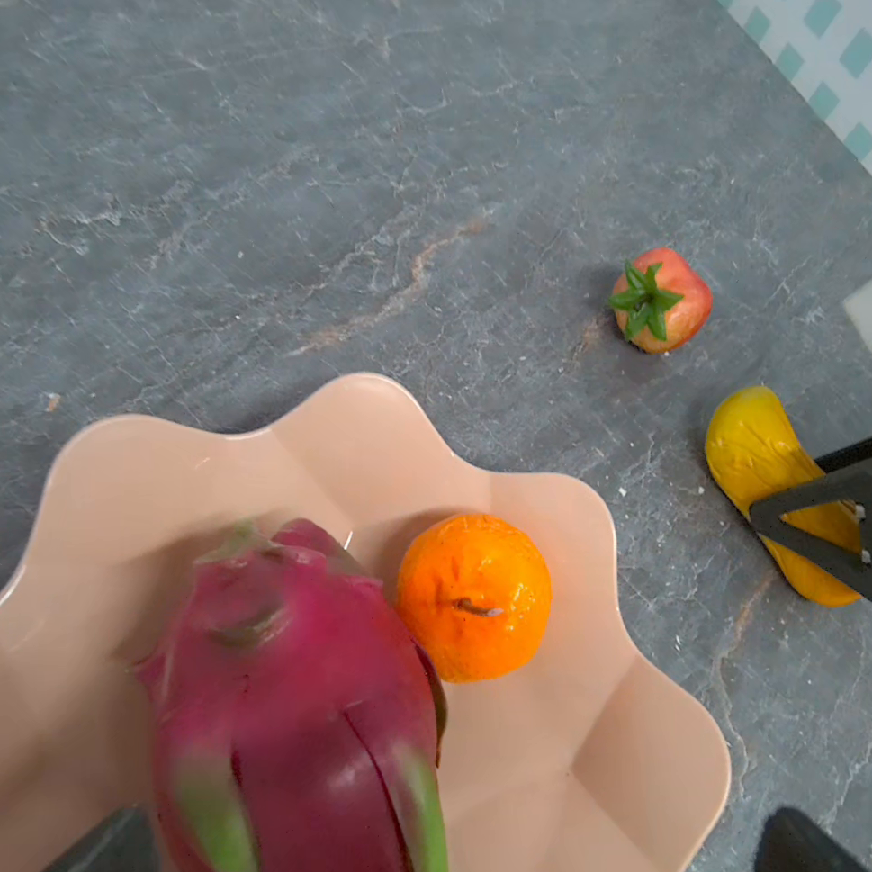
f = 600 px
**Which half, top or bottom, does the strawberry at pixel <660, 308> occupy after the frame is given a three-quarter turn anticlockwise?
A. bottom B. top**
A.

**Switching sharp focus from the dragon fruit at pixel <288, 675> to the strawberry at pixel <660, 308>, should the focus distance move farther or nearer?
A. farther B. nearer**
A.

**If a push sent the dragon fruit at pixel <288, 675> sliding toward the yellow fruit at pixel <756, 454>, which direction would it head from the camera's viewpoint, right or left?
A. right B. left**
A.

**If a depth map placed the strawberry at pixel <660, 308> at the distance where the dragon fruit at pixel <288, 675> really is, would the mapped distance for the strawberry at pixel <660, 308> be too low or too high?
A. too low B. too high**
A.

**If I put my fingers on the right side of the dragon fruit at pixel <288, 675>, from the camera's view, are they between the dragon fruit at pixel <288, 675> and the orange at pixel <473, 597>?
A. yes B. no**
A.

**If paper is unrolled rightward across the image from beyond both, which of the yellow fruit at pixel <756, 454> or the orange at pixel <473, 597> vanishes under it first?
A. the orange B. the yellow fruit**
A.

